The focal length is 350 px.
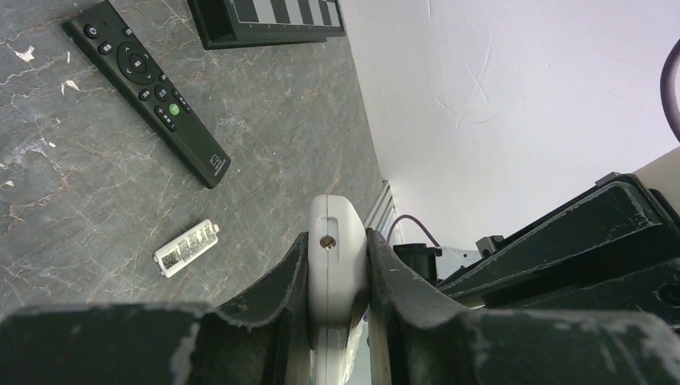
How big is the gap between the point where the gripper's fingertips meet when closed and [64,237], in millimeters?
177

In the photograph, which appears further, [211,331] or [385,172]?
[385,172]

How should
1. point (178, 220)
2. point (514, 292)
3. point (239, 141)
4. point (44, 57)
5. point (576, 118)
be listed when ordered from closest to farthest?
1. point (514, 292)
2. point (44, 57)
3. point (178, 220)
4. point (239, 141)
5. point (576, 118)

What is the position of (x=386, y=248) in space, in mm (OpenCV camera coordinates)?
(14, 19, 120)

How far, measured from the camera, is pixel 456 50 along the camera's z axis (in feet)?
2.30

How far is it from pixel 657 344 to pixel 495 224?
0.87 metres

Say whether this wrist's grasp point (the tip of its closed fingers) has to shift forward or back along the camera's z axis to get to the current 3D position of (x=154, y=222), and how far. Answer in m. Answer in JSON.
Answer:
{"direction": "forward", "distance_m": 0.114}

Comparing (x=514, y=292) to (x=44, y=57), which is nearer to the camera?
(x=514, y=292)

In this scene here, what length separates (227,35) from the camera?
0.32m

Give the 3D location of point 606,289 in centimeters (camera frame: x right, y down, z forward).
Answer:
(10.3, 3.8, 13.5)

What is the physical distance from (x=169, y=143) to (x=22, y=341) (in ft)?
0.89

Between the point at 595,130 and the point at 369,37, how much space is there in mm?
497

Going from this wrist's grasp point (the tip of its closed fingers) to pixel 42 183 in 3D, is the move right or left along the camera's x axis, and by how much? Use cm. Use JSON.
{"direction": "left", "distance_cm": 17.4}

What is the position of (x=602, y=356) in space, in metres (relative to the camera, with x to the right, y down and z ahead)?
(0.024, 0.015, 0.031)

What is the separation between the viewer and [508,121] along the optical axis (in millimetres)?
729

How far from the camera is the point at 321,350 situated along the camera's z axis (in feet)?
0.37

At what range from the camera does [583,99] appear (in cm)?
67.1

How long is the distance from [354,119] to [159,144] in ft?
1.52

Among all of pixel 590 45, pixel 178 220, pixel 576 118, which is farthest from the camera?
pixel 576 118

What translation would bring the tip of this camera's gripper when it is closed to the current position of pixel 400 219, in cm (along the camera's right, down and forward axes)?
(14.5, 4.8, 75.2)

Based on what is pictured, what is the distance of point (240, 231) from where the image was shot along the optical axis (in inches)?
13.83

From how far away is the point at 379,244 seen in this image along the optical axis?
122 millimetres

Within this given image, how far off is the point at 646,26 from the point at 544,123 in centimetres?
21.5

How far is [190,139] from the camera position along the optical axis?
285mm

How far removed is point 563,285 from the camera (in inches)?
5.78

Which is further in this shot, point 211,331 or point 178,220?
point 178,220

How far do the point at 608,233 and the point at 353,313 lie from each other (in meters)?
0.11
